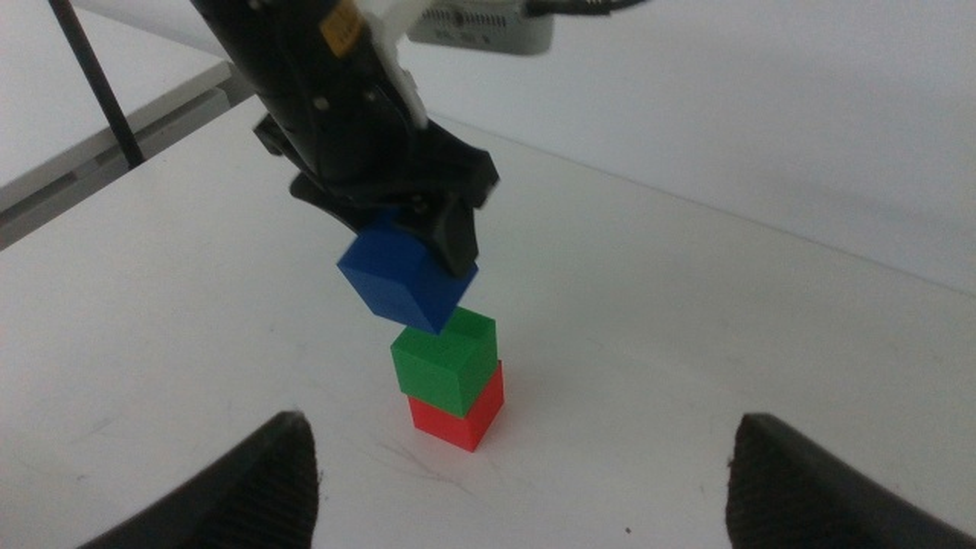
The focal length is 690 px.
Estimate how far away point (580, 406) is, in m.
0.52
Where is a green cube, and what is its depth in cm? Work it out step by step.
Pixel: (446, 363)
Edges: (424, 402), (464, 310)
Apparent size = √((464 - 424)² + (402 - 310)²) = 100 px
Physical size ≈ 6.9 cm
Depth = focal length · physical size / apparent size = 690 · 6.9 / 100 = 47.6 cm
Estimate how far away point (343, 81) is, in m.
0.28
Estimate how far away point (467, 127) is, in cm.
78.3
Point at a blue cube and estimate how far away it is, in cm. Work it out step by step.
Pixel: (412, 292)
Edges: (349, 248), (455, 306)
Apparent size = √((455 - 349)² + (306 - 248)²) = 121 px
Physical size ≈ 7.0 cm
Depth = focal length · physical size / apparent size = 690 · 7.0 / 121 = 39.9 cm
